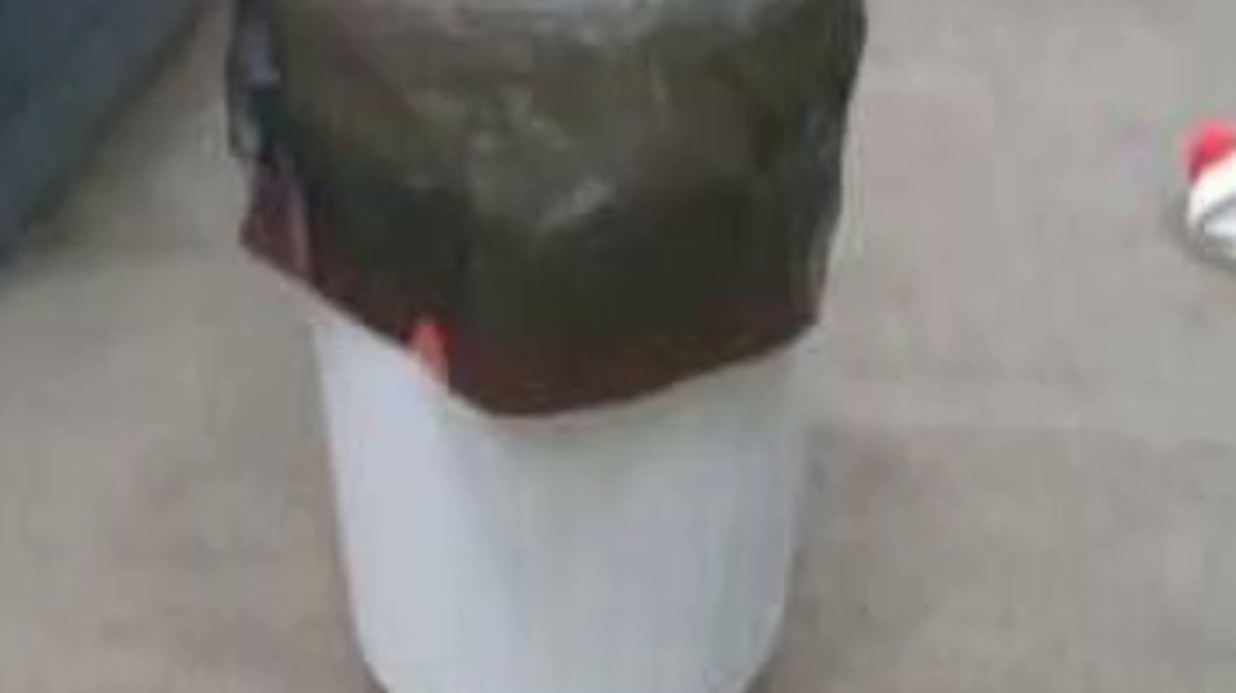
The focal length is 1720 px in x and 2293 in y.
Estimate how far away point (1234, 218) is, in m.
0.975
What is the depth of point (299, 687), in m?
0.764
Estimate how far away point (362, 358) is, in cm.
67.4
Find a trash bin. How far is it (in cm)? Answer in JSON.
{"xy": [544, 57], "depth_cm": 57.5}
